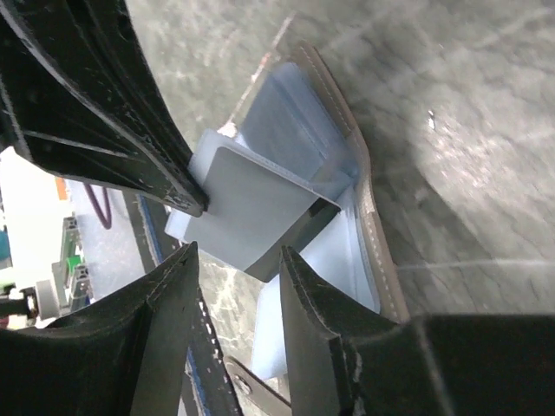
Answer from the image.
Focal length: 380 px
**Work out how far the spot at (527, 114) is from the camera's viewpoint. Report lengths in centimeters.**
It's about 12.1 centimeters away.

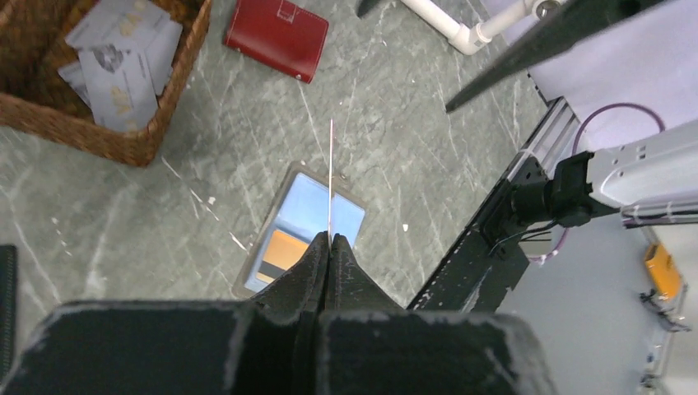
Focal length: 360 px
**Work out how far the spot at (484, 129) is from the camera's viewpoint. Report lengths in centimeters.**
It's about 58.2 centimeters away.

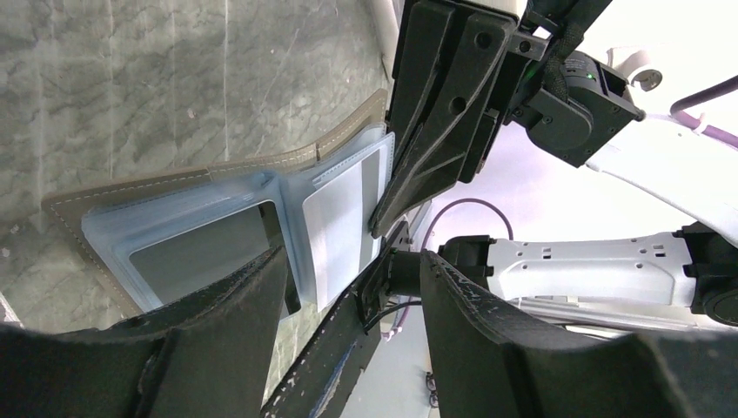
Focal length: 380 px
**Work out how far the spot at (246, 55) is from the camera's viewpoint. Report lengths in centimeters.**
It's about 26.1 centimeters away.

